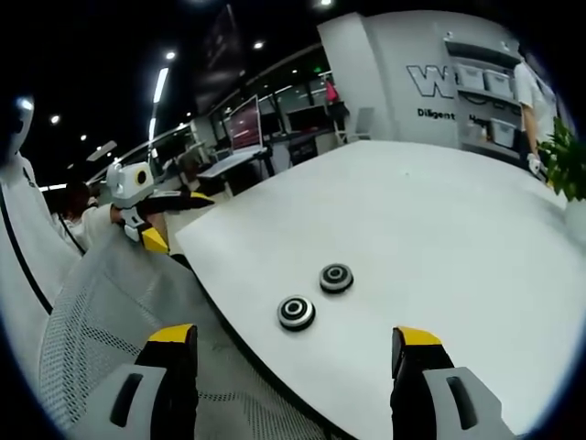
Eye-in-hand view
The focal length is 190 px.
The spot at <290, 309> — depth?
(a) 12.4 cm
(b) 20.6 cm
(c) 4.5 cm
(d) 7.5 cm
Answer: b
how about the spot at <264, 93>, is it farther than 200 cm from the camera
(a) Yes
(b) No
Answer: a
closer to camera: the spot at <421, 187> or the spot at <285, 122>?
(a) the spot at <285, 122>
(b) the spot at <421, 187>
Answer: b
So how far away from us is the spot at <257, 224> in this picture?
(a) 94.2 cm
(b) 44.2 cm
(c) 20.8 cm
(d) 200.7 cm
Answer: b
